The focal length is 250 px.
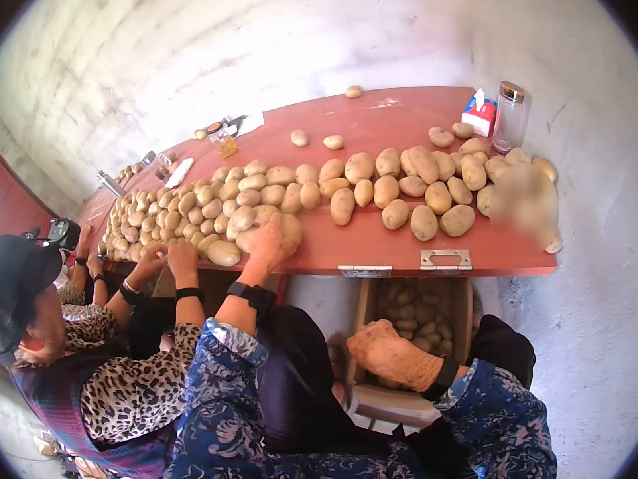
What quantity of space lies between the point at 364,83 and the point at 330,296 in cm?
81.0

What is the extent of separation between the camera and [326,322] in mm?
816

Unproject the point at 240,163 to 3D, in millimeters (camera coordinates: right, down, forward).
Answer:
(-283, -278, 832)

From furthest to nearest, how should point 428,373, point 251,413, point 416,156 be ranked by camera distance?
point 416,156 > point 251,413 > point 428,373

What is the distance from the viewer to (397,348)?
27.9cm

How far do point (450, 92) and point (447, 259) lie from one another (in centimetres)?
71.9

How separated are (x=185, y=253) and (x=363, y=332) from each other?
0.405 m

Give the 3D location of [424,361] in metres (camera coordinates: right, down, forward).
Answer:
(0.132, 0.151, 0.257)

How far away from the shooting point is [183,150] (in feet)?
3.525

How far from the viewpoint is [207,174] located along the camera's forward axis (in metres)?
0.862

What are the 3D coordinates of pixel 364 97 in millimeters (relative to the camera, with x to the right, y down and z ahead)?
(174, -539, 812)

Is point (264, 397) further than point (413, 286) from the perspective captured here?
No

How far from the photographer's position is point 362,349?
0.323 m

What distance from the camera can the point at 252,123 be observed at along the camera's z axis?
94.6 cm

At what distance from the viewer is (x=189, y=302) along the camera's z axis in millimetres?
438

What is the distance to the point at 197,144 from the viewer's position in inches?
40.26

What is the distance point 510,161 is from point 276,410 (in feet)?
2.226

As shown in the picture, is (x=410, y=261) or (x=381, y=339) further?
(x=410, y=261)

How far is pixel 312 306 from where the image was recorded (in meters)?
0.854

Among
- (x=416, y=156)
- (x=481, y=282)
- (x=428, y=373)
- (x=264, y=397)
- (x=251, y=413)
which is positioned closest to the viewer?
(x=428, y=373)

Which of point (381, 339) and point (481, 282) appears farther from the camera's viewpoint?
point (481, 282)

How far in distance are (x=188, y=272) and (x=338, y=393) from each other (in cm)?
50.7

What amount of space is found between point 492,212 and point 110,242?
120.7cm
